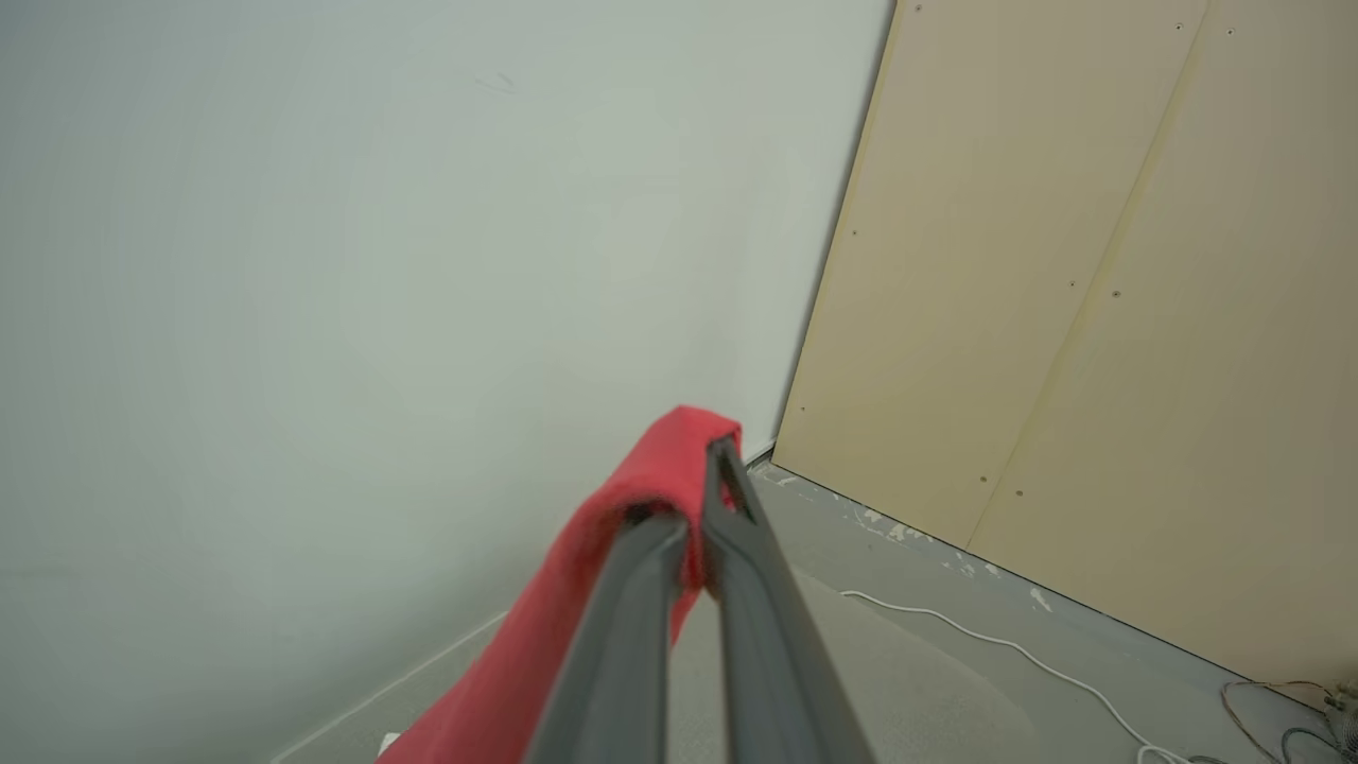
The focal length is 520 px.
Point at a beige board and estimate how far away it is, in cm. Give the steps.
Position in the image: (1025, 86)
Endpoints: (851, 179), (1091, 277)
Size in pixels = √((1091 - 851)² + (277 - 179)²) = 259 px
Real size ≈ 50.6 cm
Distance from the camera = focal length · real size / size in pixels = 520 · 50.6 / 259 = 101.6 cm
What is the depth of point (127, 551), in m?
0.38
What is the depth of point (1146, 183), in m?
0.89
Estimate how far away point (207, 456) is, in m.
0.41
